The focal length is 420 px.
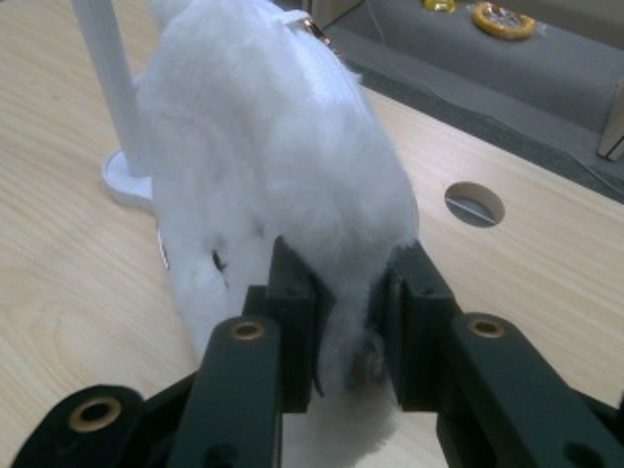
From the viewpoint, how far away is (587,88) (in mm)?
1786

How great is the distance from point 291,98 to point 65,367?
227mm

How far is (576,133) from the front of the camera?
62.32 inches

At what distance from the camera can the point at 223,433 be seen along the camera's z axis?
0.161ft

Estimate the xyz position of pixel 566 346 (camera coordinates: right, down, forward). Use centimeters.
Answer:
(17.1, 7.6, 28.7)

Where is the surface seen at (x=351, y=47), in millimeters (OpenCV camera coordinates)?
(166, -784, 1782)

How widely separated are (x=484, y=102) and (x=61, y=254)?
167.9 centimetres

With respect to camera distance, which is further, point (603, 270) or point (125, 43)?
point (125, 43)

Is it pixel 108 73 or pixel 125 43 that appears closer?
pixel 108 73

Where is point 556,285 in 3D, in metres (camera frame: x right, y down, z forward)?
(0.182, 0.038, 0.318)

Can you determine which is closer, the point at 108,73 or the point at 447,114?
the point at 108,73

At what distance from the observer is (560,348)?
286mm

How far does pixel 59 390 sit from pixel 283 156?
8.71 inches

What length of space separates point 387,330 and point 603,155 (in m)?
1.77

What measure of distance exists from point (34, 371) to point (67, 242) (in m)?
0.09

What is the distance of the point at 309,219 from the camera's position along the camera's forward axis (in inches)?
3.41

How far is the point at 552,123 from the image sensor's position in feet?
5.27

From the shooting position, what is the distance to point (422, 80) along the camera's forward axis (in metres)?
1.69

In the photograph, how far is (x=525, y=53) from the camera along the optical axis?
1.91 meters

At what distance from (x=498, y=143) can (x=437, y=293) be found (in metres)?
1.60

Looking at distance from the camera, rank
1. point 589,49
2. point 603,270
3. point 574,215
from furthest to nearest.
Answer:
1. point 589,49
2. point 574,215
3. point 603,270

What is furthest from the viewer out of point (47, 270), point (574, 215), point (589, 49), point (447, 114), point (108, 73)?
point (589, 49)

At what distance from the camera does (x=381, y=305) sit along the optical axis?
0.09 metres
